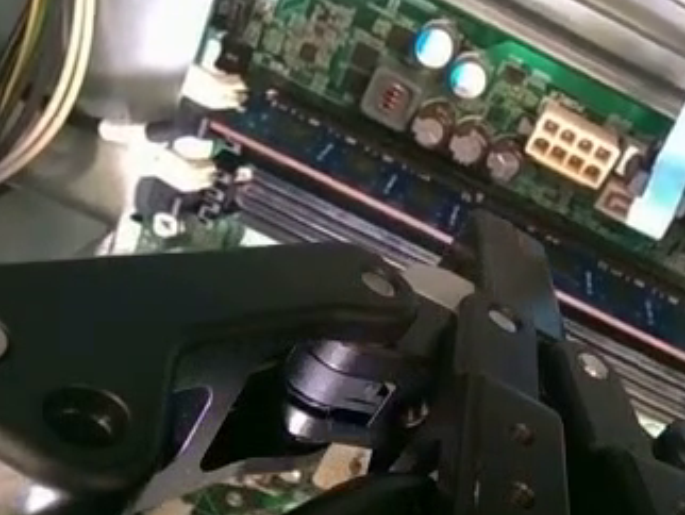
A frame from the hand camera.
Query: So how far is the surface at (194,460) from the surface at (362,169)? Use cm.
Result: about 9.4 centimeters
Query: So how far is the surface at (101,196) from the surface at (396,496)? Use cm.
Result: about 16.9 centimeters
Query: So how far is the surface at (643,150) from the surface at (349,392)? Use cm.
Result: about 10.1 centimeters
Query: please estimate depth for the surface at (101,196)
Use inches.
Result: about 9.2 inches
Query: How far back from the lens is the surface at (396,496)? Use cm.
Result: about 8.4 centimeters
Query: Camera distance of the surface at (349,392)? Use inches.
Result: about 4.3 inches
